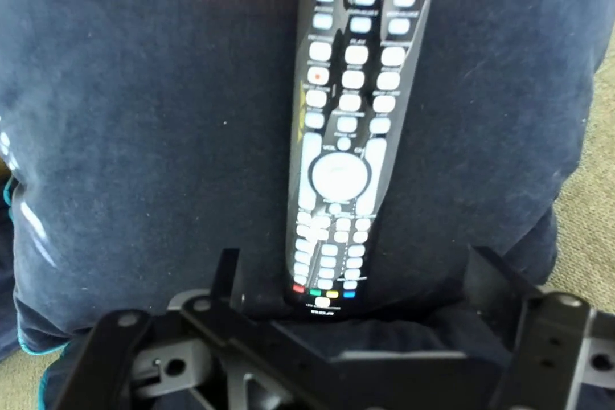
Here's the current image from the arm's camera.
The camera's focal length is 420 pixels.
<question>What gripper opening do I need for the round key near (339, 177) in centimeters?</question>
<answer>2.6 cm.</answer>
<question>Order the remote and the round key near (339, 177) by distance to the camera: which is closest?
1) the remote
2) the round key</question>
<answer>1) the remote</answer>
